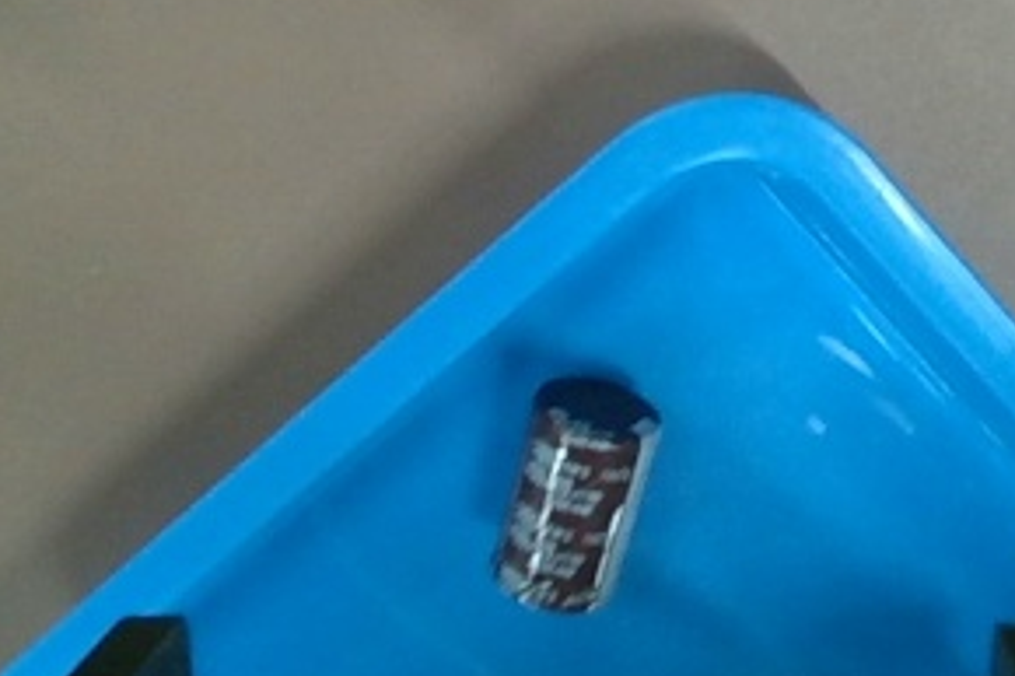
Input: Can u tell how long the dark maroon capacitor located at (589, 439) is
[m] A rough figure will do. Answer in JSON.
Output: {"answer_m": 0.05}
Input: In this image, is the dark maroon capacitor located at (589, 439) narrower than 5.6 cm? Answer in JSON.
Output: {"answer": true}
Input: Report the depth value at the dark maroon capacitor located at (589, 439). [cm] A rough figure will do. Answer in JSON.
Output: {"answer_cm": 29}
